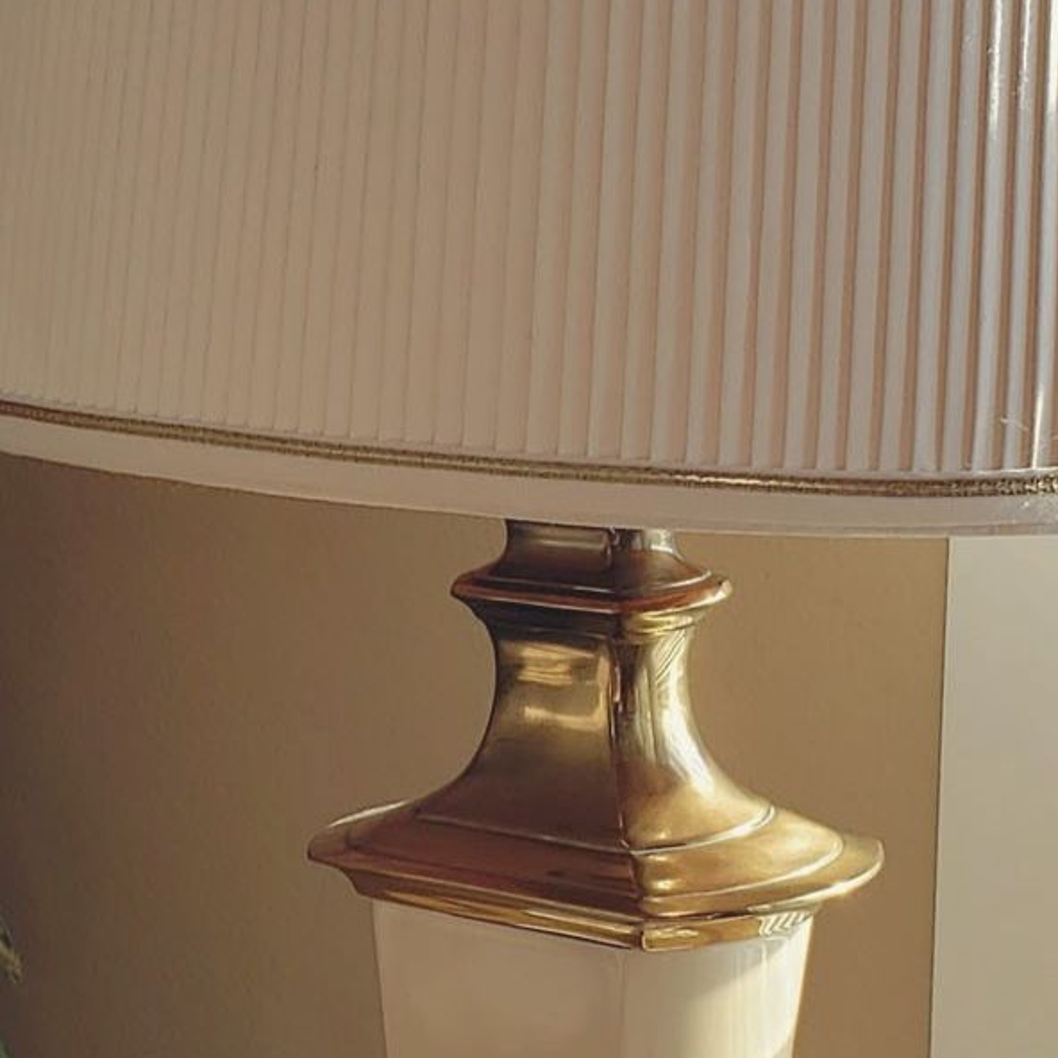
For the brass lamp neck, the width is 0.14 m.
